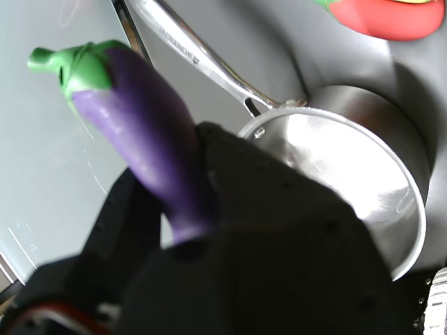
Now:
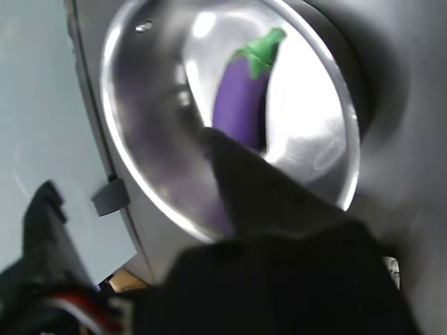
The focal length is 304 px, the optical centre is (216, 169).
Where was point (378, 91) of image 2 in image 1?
[434, 150]
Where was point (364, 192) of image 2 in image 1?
[433, 221]
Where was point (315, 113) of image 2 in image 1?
[393, 173]
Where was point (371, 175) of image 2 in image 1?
[437, 209]
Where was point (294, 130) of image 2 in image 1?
[380, 187]
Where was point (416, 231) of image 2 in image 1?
out of view
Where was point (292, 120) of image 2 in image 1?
[378, 180]
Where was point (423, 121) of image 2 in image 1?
out of view
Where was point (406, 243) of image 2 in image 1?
out of view
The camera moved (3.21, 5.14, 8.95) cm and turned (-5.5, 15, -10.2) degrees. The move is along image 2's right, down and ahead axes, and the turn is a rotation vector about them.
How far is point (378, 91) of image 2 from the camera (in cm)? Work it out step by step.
Match in image 1: (434, 150)
Lens distortion: too large to triangulate
Depth ≈ 20.6 cm
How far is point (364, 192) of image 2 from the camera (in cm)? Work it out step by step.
Match in image 1: (433, 221)
Lens distortion: too large to triangulate
Depth ≈ 25.7 cm
